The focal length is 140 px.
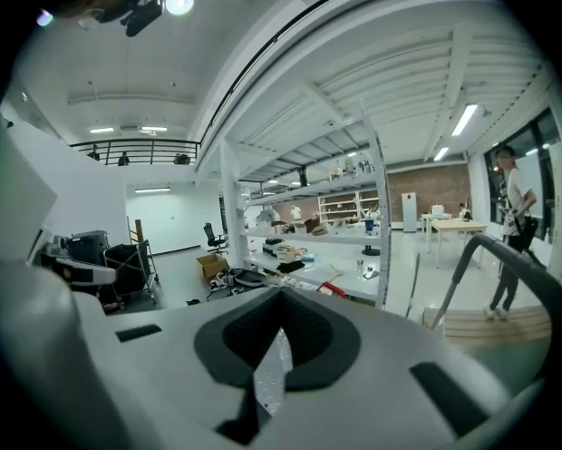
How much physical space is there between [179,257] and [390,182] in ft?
25.289

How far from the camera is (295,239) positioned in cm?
129.9

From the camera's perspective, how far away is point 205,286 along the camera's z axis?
6.065ft

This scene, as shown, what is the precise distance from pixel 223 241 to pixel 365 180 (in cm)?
489.2

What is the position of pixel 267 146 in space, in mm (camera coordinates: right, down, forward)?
(-318, -1891, 3016)

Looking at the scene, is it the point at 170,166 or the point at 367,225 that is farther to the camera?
the point at 170,166

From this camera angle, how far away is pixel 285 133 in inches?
99.36

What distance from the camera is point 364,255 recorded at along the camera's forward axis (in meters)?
3.004

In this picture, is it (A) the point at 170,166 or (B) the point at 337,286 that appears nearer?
(B) the point at 337,286

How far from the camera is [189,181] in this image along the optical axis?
4.766 meters

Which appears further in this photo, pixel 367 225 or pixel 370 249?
pixel 370 249

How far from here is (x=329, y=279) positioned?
3.770 ft

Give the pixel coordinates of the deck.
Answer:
[276, 357]

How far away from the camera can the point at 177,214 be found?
14.713 feet

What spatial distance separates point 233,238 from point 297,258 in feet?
3.507

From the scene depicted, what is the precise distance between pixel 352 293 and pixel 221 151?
104.35 inches

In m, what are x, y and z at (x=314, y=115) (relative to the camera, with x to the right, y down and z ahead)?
(0.572, -1.889, 1.949)

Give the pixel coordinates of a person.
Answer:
(516, 220)

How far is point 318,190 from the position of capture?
1.037 meters
